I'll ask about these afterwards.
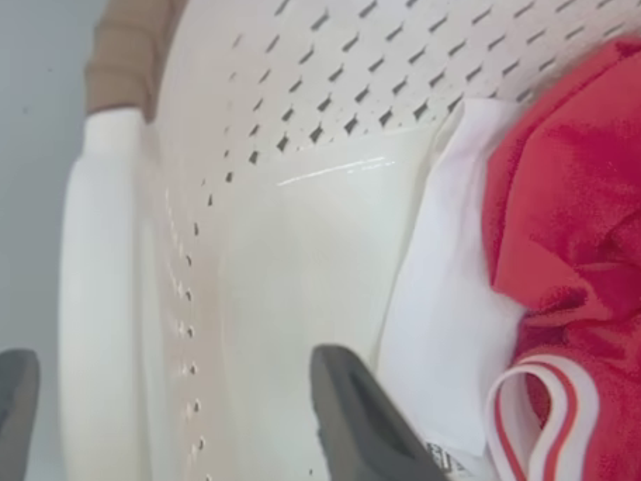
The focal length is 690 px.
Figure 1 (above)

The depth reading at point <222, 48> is 15.0 centimeters.
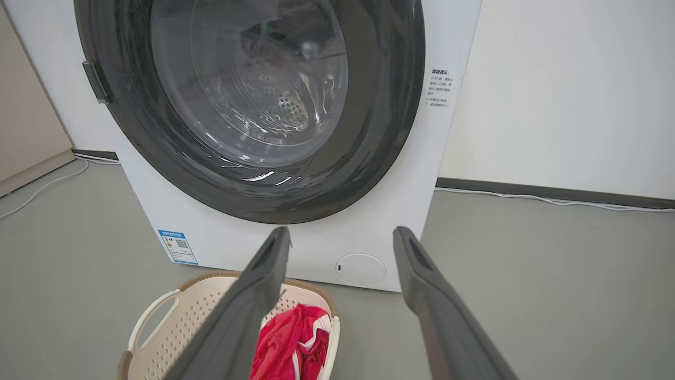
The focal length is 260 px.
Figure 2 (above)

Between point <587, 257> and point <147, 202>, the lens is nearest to point <147, 202>.
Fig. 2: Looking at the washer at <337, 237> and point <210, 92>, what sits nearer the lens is point <210, 92>.
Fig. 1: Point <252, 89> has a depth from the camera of 17.8 centimeters.
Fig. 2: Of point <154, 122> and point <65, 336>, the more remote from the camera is point <65, 336>.
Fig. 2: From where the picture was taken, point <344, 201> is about 43.0 centimeters away.
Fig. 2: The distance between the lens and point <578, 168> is 83.8 centimeters.
